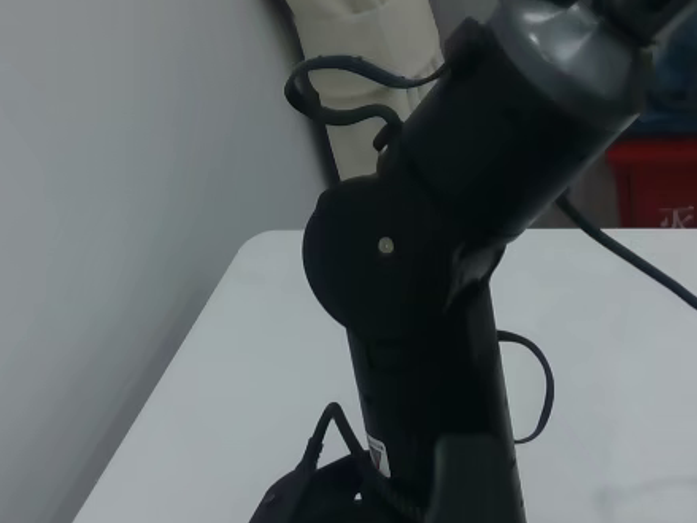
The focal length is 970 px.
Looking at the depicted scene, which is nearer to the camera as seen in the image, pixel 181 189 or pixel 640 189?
pixel 181 189

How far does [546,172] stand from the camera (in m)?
0.330

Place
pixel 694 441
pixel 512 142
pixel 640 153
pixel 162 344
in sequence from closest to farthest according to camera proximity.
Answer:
pixel 512 142
pixel 694 441
pixel 162 344
pixel 640 153

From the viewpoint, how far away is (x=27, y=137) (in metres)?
0.816

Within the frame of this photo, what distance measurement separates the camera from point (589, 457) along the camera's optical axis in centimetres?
68.6

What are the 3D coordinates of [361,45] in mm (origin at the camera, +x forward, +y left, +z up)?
(1323, -17, 292)

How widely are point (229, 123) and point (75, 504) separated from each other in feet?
1.663

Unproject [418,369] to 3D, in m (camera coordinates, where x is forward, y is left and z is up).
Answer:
(0.371, -0.027, -0.042)

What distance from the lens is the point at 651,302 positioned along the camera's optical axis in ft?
2.569

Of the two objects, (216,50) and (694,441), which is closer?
(694,441)

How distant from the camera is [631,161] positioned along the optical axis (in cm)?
149.6

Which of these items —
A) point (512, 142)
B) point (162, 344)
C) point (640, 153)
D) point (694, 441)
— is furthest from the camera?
point (640, 153)

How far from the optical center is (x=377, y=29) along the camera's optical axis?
130.4 centimetres

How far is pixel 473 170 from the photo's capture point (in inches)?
13.03

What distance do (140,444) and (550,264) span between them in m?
0.383

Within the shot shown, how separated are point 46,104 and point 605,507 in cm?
55.7

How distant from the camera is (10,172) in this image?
793 millimetres

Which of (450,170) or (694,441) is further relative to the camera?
(694,441)

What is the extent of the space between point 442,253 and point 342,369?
484 millimetres

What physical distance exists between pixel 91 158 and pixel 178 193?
0.536 feet

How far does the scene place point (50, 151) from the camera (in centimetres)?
84.4

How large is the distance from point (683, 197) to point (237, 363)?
915 mm

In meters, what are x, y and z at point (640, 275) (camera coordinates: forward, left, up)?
(0.810, -0.243, -0.012)
